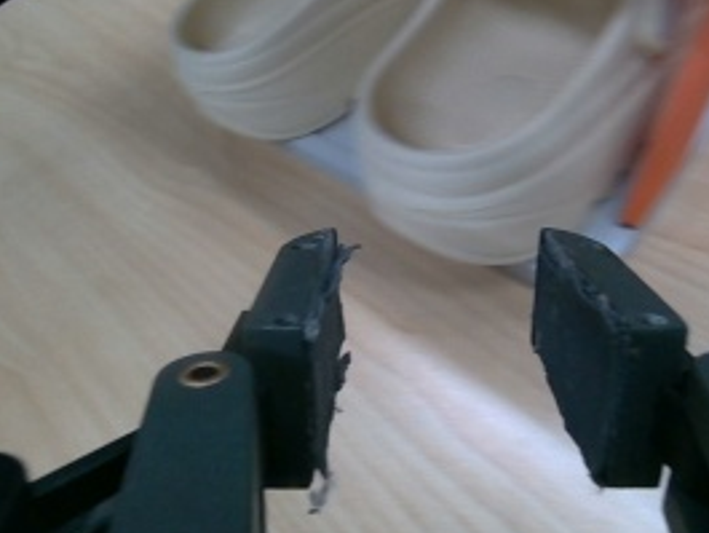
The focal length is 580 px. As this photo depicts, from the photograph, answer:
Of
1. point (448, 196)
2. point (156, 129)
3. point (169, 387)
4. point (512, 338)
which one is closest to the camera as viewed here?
point (169, 387)

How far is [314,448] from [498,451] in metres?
0.12

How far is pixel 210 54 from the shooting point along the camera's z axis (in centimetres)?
24.1

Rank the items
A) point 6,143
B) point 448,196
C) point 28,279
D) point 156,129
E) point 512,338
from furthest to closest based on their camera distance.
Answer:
point 6,143 > point 156,129 > point 28,279 > point 512,338 > point 448,196

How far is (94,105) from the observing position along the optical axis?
14.24 inches

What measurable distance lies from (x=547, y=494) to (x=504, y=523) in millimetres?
16

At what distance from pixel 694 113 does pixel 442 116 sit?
84mm

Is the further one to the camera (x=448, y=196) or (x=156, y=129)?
(x=156, y=129)

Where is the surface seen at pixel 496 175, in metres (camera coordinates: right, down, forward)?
(0.042, -0.027, 0.169)

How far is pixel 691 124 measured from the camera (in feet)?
0.60

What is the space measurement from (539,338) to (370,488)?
0.11 meters

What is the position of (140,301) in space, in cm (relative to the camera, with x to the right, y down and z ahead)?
(-9.4, 1.5, 26.4)

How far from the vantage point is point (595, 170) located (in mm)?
182

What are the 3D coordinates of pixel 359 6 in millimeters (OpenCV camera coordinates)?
(3, -112, 247)

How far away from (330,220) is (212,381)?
189mm

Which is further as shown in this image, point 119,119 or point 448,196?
point 119,119

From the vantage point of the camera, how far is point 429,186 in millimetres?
176

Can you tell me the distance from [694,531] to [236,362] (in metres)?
0.06

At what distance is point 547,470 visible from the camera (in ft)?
0.58

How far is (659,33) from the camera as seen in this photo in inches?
6.72

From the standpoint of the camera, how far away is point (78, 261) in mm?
290

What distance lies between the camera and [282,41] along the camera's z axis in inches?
9.42
